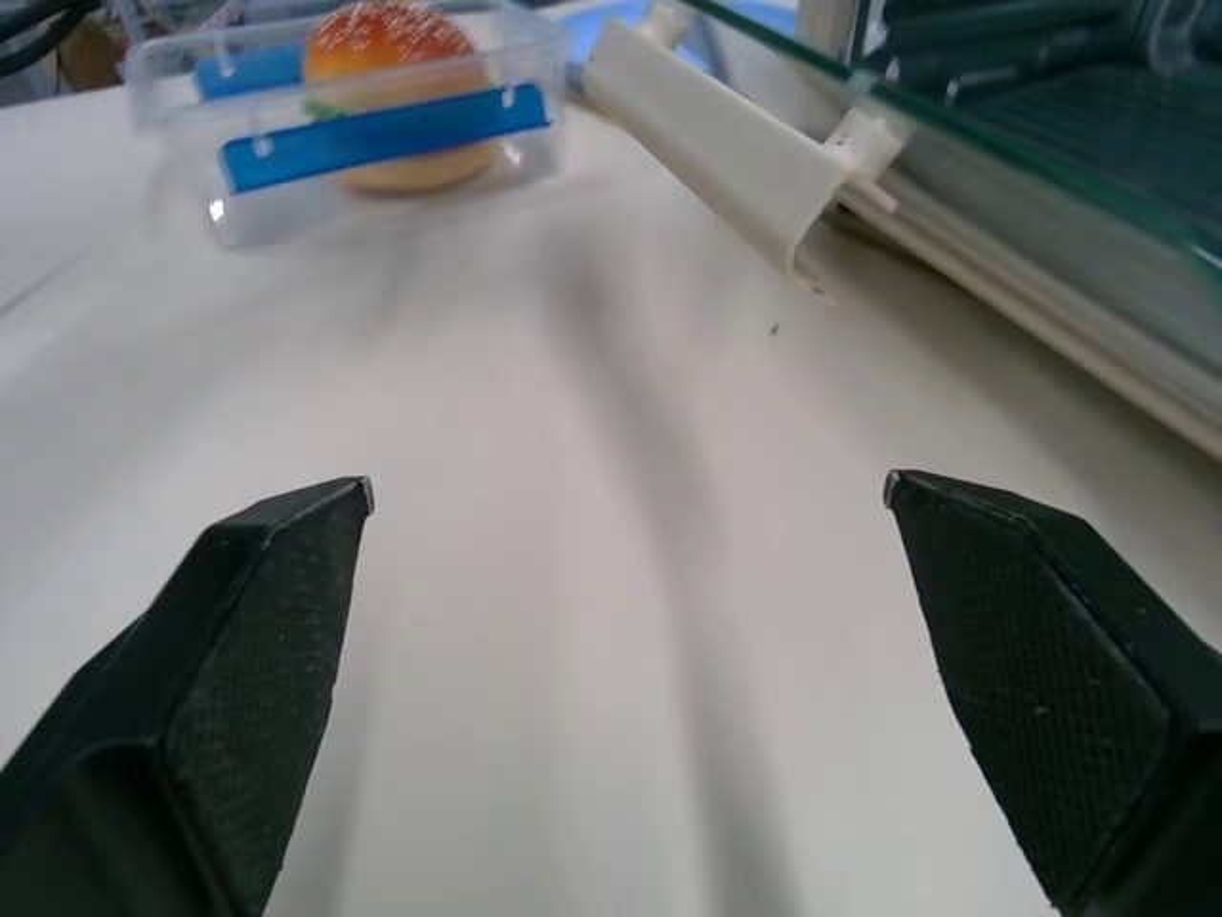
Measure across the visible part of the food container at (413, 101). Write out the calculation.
Physical span ≈ 17.8 cm
Opposite edges: (169, 144), (562, 76)
Span in the image = sqrt((562 - 169)^2 + (144 - 76)^2) = 399 px
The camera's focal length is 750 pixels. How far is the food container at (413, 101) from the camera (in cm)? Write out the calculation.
Depth = focal length * physical span / span in the image = 750 * 17.8 / 399 = 33.5 cm
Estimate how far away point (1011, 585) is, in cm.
7.5
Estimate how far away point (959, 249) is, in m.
0.255
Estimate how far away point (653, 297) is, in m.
0.295
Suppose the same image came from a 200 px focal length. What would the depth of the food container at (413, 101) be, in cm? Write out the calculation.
Depth = focal length * physical span / span in the image = 200 * 17.8 / 399 = 8.9 cm
